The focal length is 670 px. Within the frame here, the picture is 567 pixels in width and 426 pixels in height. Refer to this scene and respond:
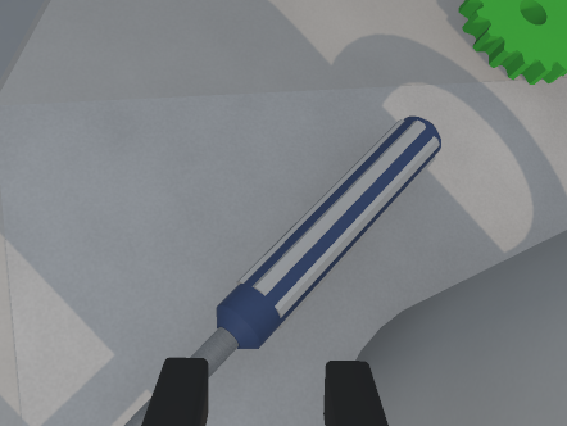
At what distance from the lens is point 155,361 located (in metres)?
0.144

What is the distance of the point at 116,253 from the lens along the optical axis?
15.0cm

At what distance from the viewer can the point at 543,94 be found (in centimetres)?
20.9

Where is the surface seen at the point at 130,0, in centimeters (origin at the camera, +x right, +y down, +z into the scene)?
(-4.1, -5.6, 17.5)

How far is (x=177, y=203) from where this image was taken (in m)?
0.158

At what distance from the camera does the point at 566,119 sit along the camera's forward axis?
20.8 cm

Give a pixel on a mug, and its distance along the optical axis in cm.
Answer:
(558, 379), 8.3 cm

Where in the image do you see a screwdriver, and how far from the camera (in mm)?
(272, 290), 144 mm

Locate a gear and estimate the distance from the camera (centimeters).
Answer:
(513, 35), 20.2 centimeters

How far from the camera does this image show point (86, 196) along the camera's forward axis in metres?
0.152

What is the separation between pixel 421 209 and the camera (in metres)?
0.179

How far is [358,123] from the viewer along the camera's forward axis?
7.21 inches
